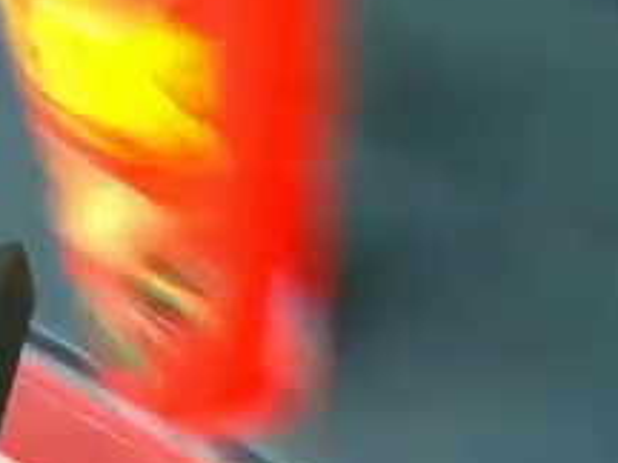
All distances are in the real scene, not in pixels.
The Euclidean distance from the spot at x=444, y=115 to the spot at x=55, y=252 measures 0.160 meters.
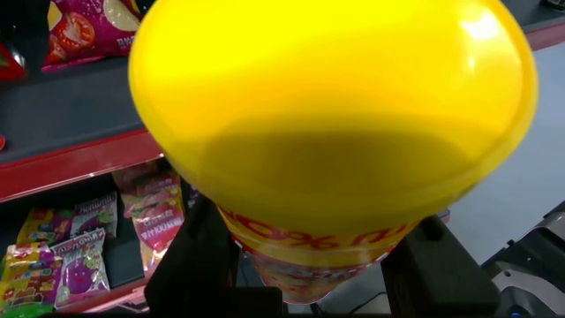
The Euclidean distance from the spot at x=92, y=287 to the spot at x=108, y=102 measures 0.444 meters.
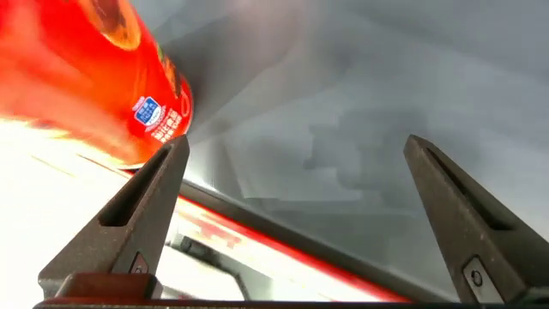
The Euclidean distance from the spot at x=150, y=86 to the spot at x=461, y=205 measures 0.125 meters.
